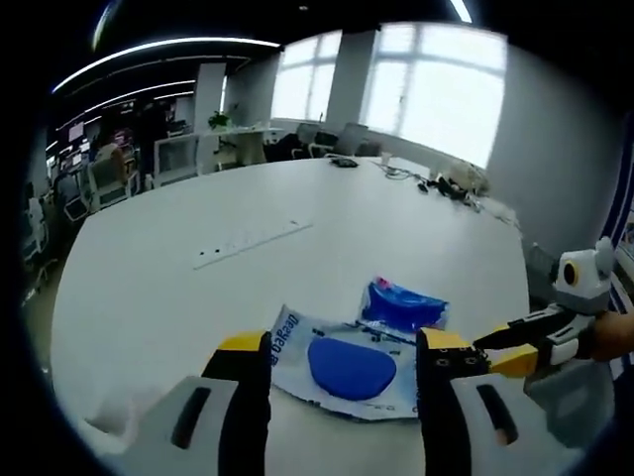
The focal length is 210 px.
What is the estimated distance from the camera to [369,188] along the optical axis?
2.676 ft

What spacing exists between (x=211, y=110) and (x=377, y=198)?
532.5 cm

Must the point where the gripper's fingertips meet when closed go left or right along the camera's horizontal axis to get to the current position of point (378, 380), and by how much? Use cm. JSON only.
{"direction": "right", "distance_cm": 5.1}

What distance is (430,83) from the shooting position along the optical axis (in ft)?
5.561

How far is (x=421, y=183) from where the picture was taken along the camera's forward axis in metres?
1.020

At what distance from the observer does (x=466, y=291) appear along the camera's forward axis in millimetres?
379

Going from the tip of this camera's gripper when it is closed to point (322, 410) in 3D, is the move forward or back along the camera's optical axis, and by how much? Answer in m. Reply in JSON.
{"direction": "forward", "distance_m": 0.054}

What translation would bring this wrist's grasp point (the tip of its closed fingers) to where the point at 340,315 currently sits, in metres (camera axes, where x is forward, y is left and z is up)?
(0.174, -0.006, -0.055)

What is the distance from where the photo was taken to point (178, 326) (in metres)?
0.218

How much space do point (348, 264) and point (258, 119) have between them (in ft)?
16.406

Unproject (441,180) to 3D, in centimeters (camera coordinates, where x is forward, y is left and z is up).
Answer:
(99.2, -55.3, 33.9)

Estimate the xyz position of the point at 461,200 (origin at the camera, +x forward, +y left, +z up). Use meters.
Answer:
(0.964, -0.656, 0.232)

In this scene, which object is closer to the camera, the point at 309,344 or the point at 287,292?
the point at 309,344

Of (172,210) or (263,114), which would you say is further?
(263,114)

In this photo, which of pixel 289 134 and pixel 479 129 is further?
pixel 289 134

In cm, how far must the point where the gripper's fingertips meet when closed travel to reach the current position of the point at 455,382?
8.4

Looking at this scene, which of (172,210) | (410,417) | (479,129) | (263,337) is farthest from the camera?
(479,129)

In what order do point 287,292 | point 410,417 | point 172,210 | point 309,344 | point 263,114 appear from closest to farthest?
point 410,417
point 309,344
point 287,292
point 172,210
point 263,114

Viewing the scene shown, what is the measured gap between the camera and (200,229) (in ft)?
1.368

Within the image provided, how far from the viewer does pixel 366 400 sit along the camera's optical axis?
18.7cm

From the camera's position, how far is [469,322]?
0.307 m

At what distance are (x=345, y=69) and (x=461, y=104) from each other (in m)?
1.735

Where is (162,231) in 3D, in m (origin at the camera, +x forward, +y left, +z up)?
(0.384, 0.432, 0.032)

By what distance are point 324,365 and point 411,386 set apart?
0.360ft

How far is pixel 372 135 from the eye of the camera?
242.0cm

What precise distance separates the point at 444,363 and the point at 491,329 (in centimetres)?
35.4

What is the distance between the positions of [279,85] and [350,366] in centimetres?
466.6
